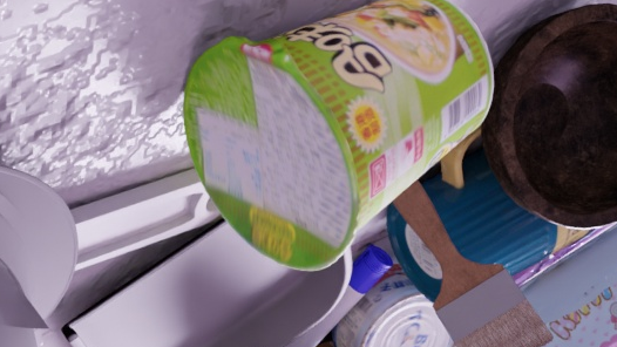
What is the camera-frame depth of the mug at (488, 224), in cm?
67.5
